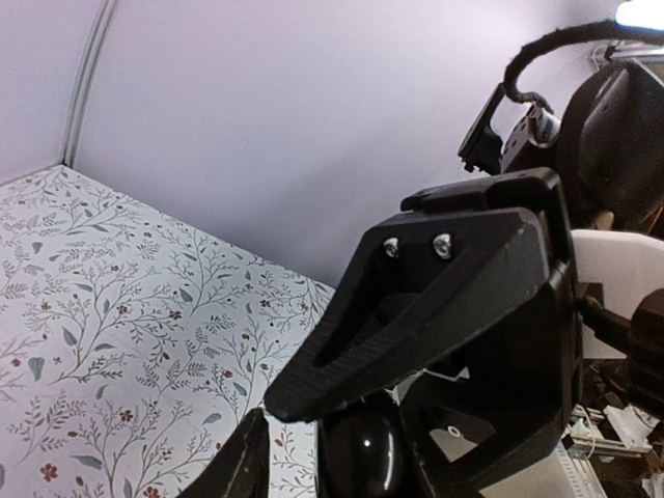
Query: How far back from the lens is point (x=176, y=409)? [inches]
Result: About 12.9 inches.
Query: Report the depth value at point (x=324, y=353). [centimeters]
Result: Roughly 8.7 centimeters from the viewpoint.
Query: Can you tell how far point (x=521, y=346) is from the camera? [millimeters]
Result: Roughly 99 millimeters.
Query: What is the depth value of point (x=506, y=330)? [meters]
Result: Its depth is about 0.103 meters.
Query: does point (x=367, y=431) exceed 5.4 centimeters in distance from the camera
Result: Yes
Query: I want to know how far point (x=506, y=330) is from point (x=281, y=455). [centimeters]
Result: Roughly 32.9 centimeters in a straight line.
